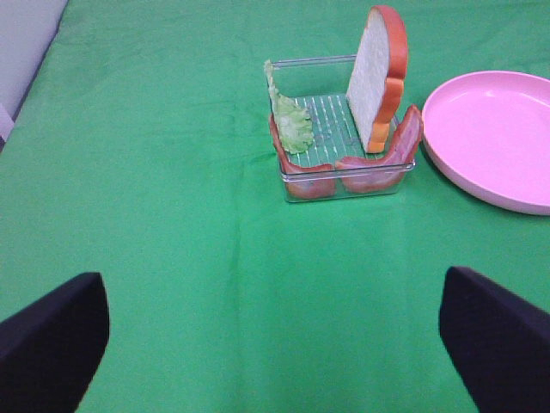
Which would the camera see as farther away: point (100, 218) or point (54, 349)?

point (100, 218)

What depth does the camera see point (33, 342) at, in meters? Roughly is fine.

approximately 0.09 m

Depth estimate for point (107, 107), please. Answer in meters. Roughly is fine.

approximately 0.55 m

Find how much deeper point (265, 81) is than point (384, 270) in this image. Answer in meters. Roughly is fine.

approximately 0.18 m

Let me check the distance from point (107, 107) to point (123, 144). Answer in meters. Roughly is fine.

approximately 0.07 m

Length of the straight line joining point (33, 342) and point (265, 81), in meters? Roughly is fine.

approximately 0.52 m

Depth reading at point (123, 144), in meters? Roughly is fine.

approximately 0.51 m

